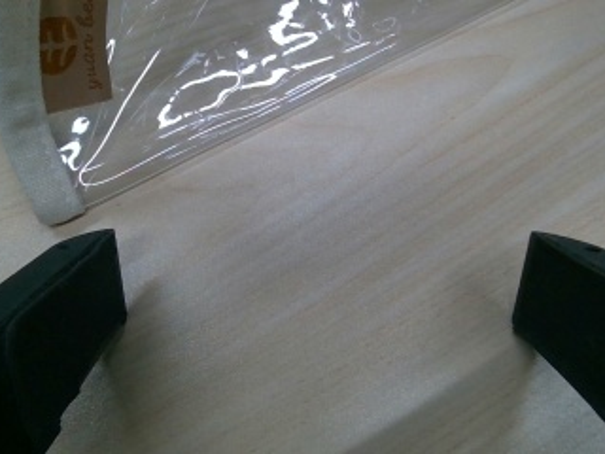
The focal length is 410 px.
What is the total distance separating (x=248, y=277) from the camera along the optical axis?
0.105 meters

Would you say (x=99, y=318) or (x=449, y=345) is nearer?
(x=99, y=318)

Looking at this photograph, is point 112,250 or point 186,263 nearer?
point 112,250

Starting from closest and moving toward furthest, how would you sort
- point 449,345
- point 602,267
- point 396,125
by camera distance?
point 602,267 → point 449,345 → point 396,125

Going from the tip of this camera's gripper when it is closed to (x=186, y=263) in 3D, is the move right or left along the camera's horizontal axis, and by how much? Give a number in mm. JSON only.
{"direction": "left", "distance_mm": 34}

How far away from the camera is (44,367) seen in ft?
0.203

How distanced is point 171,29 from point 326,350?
0.121 meters

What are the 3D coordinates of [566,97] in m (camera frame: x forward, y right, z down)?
(0.134, 0.084, -0.041)

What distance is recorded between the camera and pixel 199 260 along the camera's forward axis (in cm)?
10.6

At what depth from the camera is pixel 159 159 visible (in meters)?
0.119

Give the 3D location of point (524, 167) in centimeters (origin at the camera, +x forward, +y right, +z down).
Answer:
(12.2, 6.4, -1.7)

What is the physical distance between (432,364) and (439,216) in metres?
0.039

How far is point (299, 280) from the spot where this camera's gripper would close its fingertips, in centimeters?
1.2

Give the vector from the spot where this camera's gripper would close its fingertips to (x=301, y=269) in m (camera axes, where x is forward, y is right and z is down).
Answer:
(-0.008, -0.004, 0.003)

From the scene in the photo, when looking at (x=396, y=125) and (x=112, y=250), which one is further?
(x=396, y=125)

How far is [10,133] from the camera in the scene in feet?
0.292

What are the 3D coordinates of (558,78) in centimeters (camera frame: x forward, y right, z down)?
(13.8, 8.4, -4.9)

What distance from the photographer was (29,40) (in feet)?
0.262

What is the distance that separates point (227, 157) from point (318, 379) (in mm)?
66

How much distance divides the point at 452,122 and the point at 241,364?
94mm

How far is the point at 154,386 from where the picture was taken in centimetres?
9.3

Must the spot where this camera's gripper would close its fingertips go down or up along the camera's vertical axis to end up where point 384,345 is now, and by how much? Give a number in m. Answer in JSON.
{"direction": "down", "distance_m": 0.021}

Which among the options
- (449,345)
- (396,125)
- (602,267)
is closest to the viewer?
(602,267)

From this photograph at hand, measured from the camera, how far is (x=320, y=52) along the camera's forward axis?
5.49 inches

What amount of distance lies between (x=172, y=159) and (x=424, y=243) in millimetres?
75

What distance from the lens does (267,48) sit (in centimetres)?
13.9

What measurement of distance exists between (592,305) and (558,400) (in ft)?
0.125
